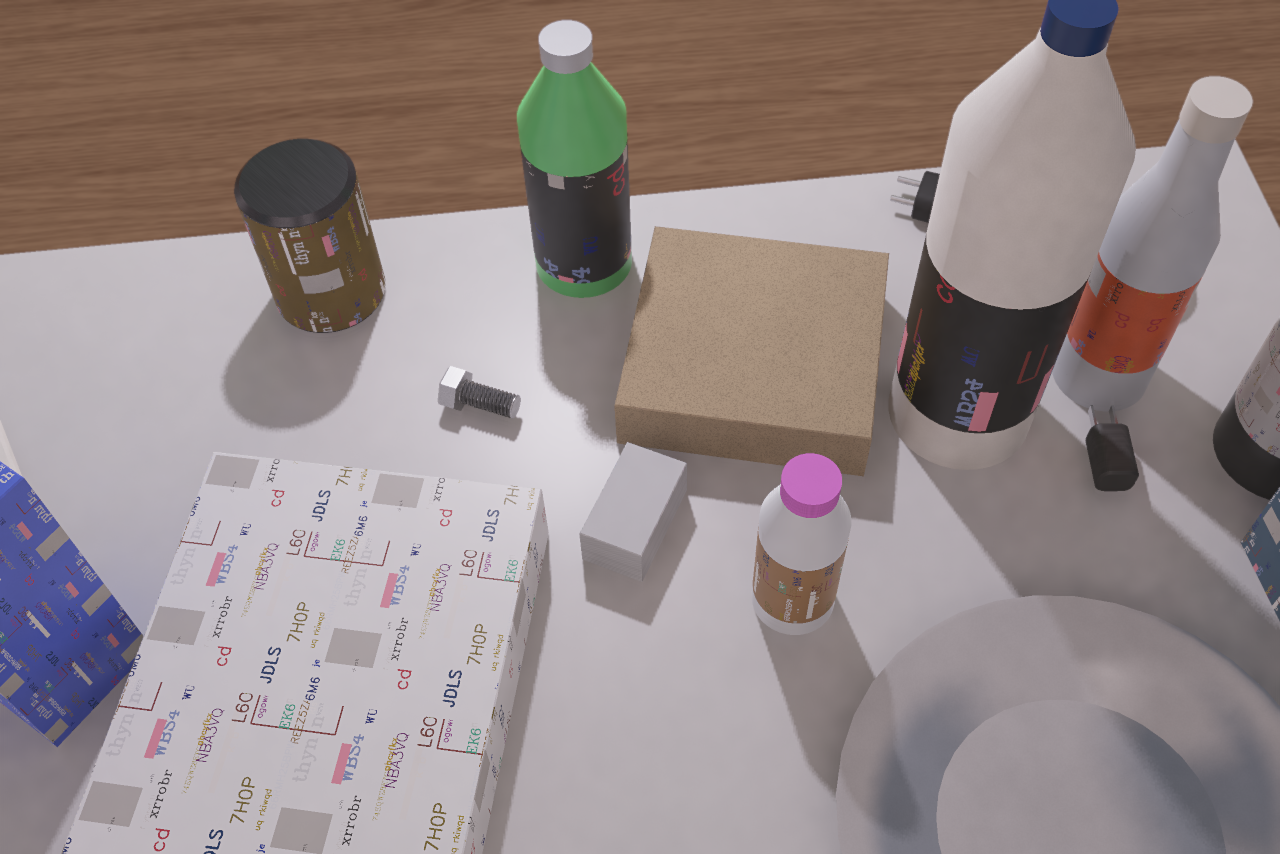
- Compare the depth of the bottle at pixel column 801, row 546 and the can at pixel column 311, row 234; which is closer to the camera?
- the bottle
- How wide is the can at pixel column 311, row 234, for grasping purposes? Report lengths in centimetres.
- 7.2 centimeters
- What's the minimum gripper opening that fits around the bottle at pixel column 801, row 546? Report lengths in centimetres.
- 4.5 centimeters
